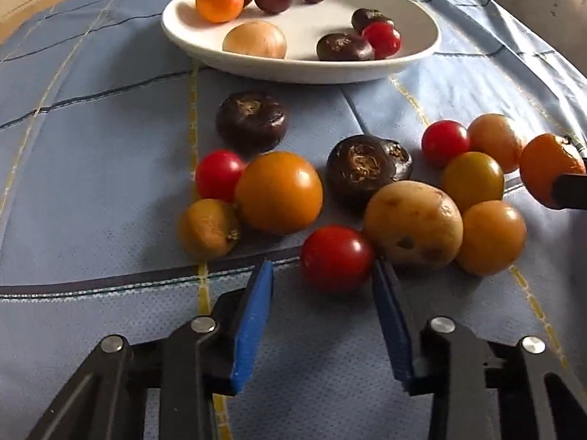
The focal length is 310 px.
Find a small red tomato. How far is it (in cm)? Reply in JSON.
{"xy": [336, 257], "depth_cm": 11.7}
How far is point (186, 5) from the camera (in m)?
0.249
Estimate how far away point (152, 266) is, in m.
0.129
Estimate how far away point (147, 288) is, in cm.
12.2
